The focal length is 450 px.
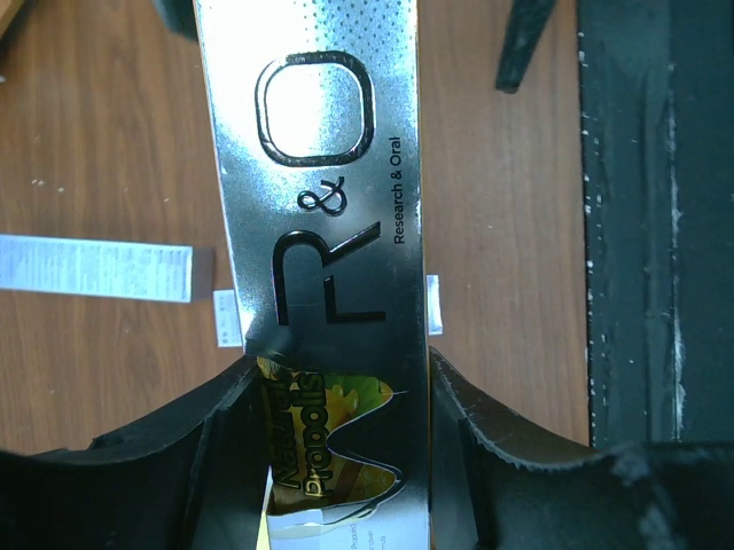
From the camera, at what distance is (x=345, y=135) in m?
0.10

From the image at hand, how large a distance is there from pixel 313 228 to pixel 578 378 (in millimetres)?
313

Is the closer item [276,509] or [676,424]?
[276,509]

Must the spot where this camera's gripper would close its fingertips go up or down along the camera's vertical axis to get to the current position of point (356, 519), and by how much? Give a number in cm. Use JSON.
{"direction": "down", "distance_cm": 4.1}

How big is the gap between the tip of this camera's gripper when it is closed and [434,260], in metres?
0.22

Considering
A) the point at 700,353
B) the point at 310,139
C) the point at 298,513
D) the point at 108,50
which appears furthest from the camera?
the point at 108,50

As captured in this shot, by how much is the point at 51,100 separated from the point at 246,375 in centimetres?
40.5

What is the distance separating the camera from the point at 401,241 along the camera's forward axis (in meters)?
0.10

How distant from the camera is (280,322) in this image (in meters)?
0.11

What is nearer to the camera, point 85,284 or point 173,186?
point 85,284

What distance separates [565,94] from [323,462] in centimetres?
32.9

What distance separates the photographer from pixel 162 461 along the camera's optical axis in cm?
6.1

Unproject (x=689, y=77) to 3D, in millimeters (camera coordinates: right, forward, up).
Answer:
(229, 321, 146)

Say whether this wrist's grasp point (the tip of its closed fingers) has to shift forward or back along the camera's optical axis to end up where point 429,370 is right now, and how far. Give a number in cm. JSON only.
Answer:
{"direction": "back", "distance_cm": 3.2}

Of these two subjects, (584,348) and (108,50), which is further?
(108,50)

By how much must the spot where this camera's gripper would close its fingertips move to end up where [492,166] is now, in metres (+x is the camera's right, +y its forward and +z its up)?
(0.099, 0.196, 0.111)

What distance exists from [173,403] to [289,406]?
0.099 ft

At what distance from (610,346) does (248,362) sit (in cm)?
31.2

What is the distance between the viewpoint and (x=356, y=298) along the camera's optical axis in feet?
0.35

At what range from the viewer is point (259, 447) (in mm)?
112

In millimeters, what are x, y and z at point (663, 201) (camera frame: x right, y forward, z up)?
(214, 328, 58)

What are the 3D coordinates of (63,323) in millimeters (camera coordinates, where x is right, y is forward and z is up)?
(-274, 390, -40)

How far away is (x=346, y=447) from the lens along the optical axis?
0.12m

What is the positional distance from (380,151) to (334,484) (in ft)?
0.28

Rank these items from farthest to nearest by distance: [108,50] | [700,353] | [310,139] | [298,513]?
1. [108,50]
2. [700,353]
3. [298,513]
4. [310,139]

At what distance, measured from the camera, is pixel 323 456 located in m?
0.12

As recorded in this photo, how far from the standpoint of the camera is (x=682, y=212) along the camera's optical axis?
32.7 cm
